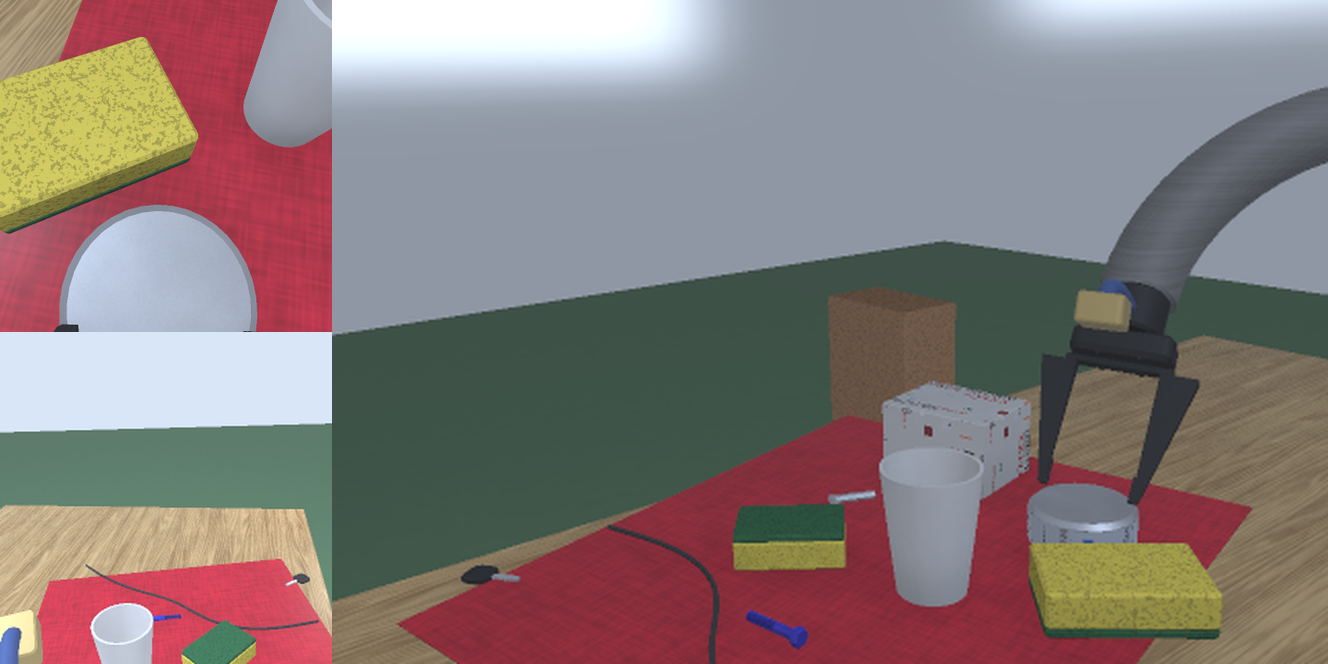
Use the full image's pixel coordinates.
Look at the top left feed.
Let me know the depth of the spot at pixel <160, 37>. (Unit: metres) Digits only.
0.227

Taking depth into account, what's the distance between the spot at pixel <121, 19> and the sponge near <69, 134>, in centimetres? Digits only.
11.8

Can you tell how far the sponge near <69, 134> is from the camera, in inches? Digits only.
6.3

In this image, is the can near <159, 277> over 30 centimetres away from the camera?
no

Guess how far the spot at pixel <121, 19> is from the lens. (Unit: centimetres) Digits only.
23.1

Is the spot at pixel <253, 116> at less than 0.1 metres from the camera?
no

